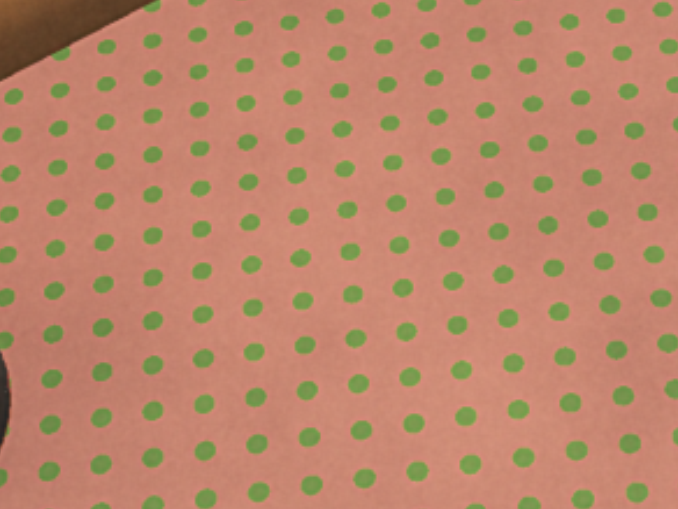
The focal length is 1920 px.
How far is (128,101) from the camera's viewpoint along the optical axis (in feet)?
1.755

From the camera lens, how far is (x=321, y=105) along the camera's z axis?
0.523m

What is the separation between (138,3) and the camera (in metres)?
0.549

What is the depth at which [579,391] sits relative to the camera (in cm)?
46.5
